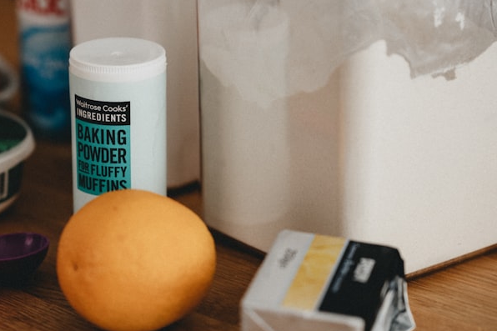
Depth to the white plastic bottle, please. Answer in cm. about 86.8 cm
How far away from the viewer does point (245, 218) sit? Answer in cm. about 90.6 cm
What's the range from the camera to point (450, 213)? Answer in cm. about 86.9 cm
